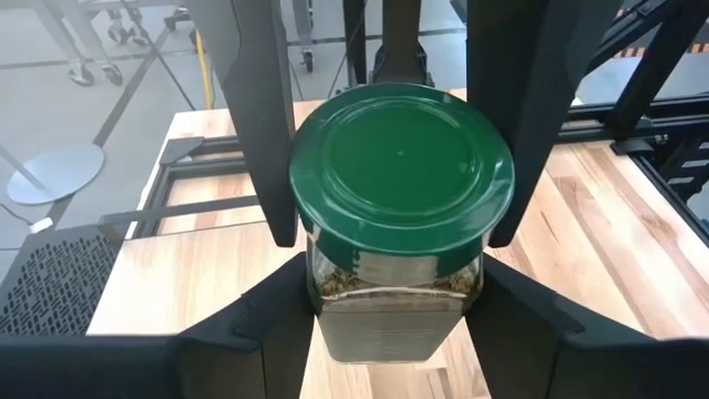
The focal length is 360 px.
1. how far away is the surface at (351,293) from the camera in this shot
0.080m
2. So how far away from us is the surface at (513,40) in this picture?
0.074m
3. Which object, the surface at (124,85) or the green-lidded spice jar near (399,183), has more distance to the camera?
The surface at (124,85)
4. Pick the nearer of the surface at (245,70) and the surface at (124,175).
The surface at (245,70)
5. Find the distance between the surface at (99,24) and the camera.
2.433m
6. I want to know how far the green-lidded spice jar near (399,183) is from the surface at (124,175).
1.919m
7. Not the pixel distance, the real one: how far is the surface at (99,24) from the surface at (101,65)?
0.550m
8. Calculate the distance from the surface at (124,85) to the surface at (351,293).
2.627m
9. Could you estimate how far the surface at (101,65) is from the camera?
2.132m
